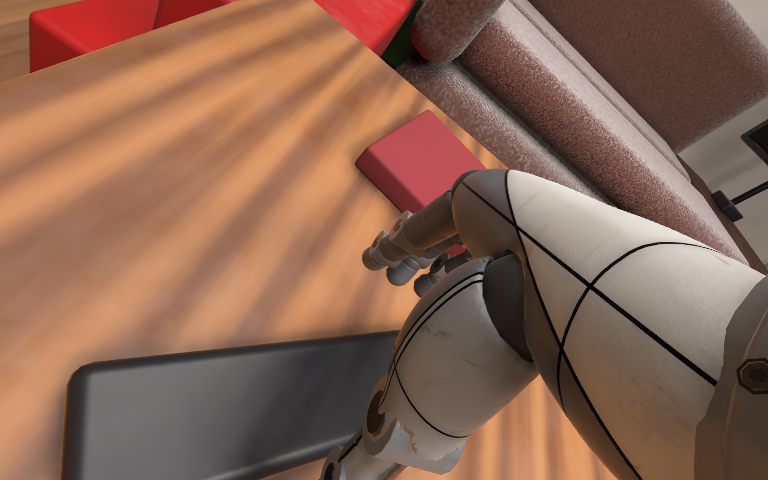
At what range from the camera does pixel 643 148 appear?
47.68 inches

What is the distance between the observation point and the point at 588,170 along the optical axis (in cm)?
107.4

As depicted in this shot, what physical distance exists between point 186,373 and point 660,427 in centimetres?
17.1

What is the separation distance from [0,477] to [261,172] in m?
0.20

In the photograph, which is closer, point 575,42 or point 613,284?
point 613,284

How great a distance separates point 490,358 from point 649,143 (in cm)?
164.0

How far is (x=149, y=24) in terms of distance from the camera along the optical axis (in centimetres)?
58.7

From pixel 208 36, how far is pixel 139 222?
0.20 metres

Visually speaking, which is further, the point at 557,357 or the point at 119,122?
the point at 119,122

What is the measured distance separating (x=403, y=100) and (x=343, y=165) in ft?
0.63

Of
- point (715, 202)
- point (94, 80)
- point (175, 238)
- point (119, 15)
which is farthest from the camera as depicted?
point (715, 202)

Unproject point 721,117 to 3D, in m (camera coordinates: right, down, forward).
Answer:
(1.487, -0.540, 1.703)

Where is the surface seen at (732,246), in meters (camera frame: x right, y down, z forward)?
(1.074, 0.020, 1.191)

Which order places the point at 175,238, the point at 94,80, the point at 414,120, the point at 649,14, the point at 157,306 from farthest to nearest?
the point at 649,14 → the point at 414,120 → the point at 94,80 → the point at 175,238 → the point at 157,306

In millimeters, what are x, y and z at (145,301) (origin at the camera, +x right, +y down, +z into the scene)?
(-117, 30, 189)

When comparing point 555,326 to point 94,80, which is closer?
point 555,326

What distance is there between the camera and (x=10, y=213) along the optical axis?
0.18 m

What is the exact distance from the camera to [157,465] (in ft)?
0.47

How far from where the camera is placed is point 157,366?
0.531ft

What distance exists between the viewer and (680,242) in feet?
0.22

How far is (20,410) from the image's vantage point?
0.473ft

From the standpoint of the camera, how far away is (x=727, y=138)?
2.52 m

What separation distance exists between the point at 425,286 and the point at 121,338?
0.15 metres
